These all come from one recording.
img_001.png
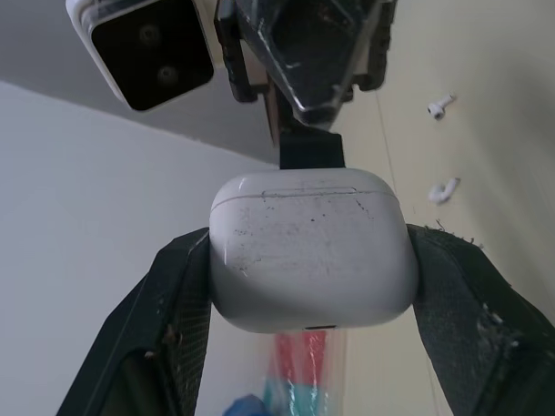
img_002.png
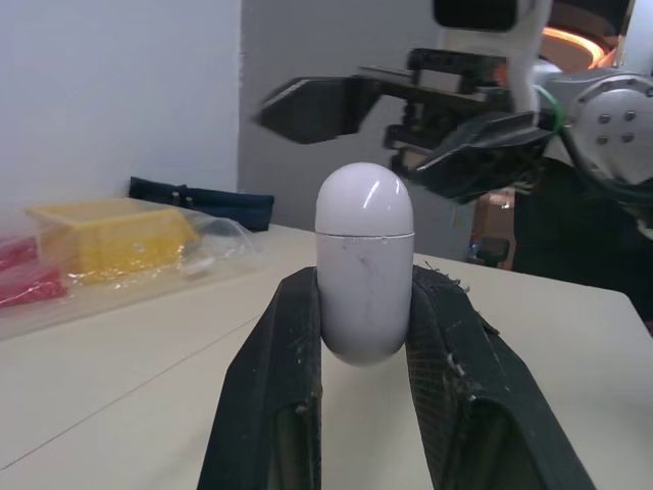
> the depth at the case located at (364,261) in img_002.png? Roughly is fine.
3 in.
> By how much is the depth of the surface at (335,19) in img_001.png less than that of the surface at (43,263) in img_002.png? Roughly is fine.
15 in.
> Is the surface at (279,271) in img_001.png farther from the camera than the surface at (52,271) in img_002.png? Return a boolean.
False
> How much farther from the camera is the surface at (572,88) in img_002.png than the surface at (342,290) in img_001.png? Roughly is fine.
6 in.
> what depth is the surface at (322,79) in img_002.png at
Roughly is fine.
7 in.
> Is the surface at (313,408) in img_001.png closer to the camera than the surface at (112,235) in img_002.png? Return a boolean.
True
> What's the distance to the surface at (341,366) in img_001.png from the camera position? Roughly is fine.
17 in.
